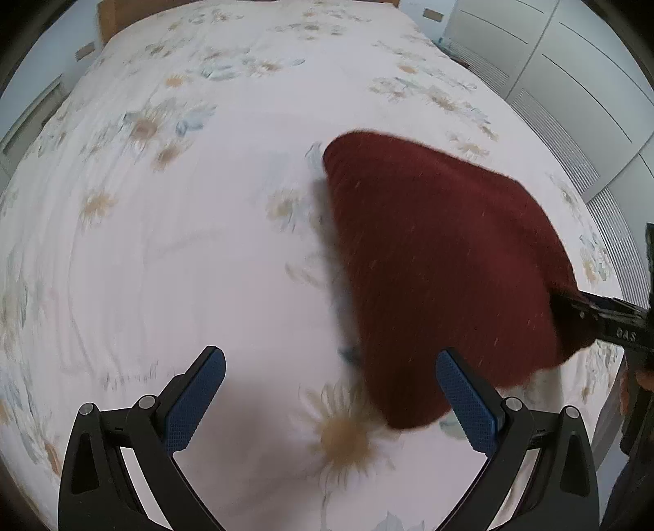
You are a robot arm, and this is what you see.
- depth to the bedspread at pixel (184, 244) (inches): 8.1
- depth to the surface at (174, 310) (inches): 7.2
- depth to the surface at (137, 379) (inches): 6.2
